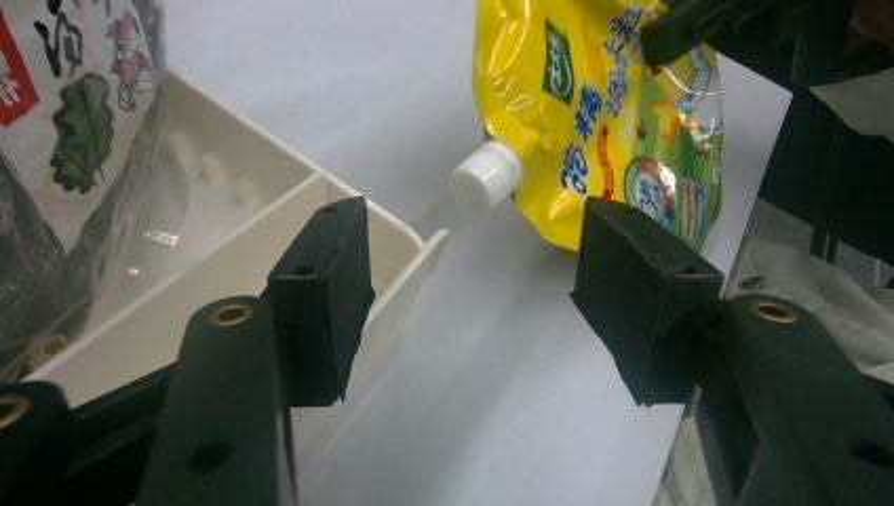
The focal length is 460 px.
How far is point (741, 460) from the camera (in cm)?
6.6
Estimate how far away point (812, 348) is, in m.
0.065
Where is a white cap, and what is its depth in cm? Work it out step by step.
Location: (483, 176)
Edge pixels: (469, 158), (504, 197)
Span in the image = sqrt((504 - 469)^2 + (197 - 158)^2) = 52 px
Actual span ≈ 2.0 cm
Distance from the camera = focal length * actual span / span in the image = 460 * 2.0 / 52 = 17.7 cm
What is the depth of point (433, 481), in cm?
18.1
